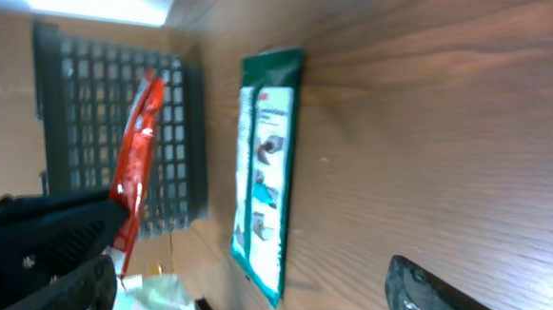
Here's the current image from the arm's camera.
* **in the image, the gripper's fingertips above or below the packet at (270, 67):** below
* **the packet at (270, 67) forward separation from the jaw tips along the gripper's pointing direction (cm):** 29
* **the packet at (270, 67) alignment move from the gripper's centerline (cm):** 2 right, 3 up
